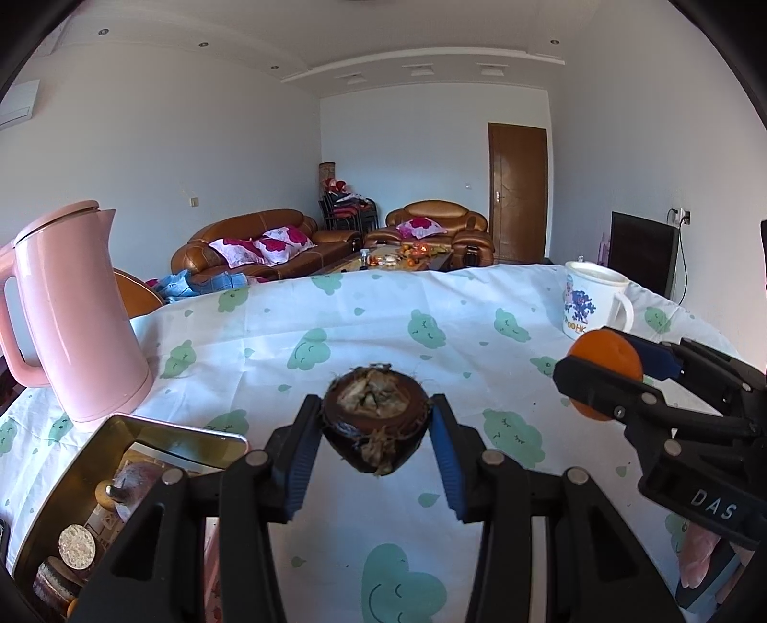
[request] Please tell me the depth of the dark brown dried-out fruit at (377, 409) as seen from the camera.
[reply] About 102 millimeters.
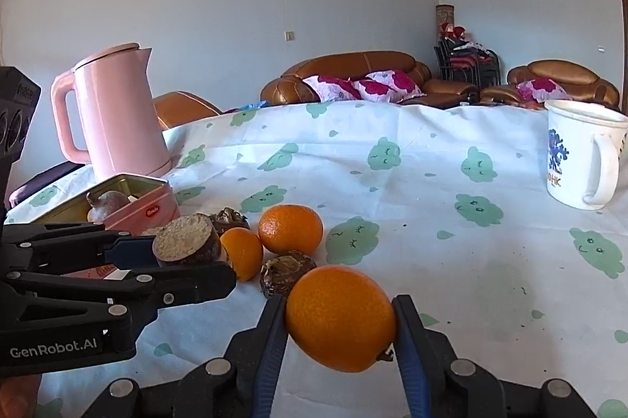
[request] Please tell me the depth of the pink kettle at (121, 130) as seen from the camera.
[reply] About 419 millimeters.
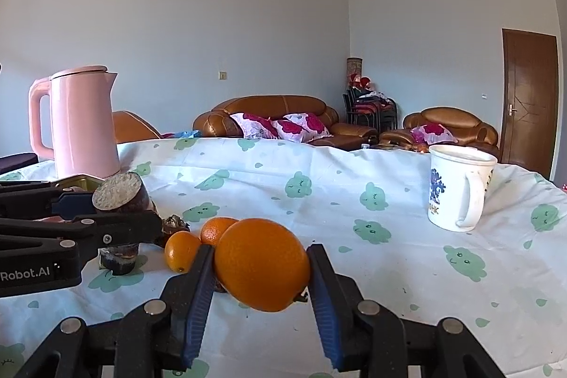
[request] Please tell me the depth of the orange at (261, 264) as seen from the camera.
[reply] About 101 millimeters.
